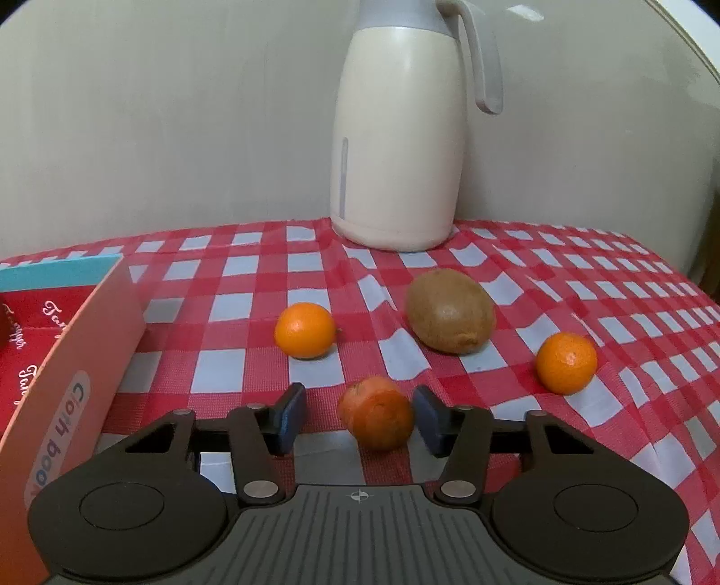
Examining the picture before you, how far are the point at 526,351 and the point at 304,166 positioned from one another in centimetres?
31.2

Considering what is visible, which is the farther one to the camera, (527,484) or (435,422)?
(435,422)

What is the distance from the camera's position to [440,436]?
97 mm

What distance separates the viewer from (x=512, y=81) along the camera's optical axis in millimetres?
334

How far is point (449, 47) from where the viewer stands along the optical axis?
8.03 inches

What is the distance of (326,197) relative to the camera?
0.393 metres

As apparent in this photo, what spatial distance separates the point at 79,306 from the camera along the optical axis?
0.174 meters

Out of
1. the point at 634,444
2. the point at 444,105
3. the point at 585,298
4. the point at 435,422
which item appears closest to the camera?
the point at 435,422

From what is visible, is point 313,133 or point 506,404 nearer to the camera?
point 506,404

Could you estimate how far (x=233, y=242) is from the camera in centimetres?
30.7

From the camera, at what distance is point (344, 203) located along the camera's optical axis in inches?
11.57

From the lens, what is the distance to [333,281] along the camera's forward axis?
0.256 meters

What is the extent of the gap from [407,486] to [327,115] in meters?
0.380

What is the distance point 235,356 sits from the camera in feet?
0.606

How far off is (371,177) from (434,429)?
0.732ft

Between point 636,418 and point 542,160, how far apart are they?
405mm

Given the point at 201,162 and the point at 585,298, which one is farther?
the point at 201,162

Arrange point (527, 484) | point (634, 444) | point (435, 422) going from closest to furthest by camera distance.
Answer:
point (527, 484), point (435, 422), point (634, 444)

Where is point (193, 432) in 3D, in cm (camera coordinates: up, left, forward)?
(-3.5, 4.7, 8.3)

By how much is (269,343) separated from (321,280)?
0.259 ft

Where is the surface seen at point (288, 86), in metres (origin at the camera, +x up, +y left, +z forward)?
(0.250, 0.079, 0.309)

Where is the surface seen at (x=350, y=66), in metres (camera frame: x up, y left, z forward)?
(0.208, 0.007, 0.231)

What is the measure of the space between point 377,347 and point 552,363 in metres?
0.102
